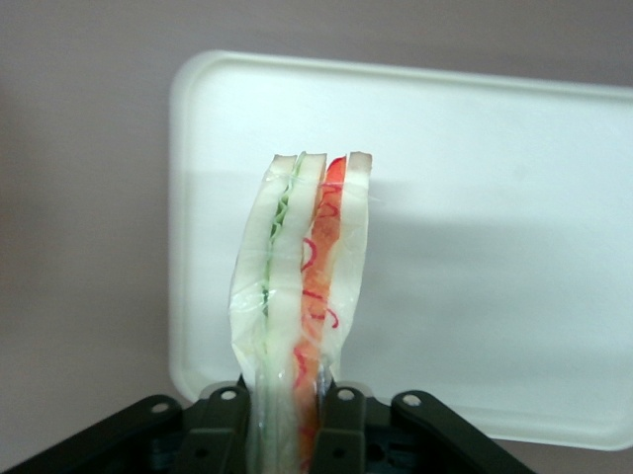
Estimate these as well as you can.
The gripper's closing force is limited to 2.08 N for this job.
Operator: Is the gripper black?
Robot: Yes, it is black.
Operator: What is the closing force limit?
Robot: The closing force limit is 2.08 N.
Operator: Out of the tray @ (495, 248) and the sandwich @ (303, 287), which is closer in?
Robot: Pretty sure it's the sandwich.
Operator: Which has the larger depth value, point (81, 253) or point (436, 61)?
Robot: The farther one is point (81, 253).
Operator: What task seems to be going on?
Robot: A gripper is holding a wrapped sandwich over a white tray, seemingly to pick or place it.
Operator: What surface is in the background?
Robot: A plain grey surface
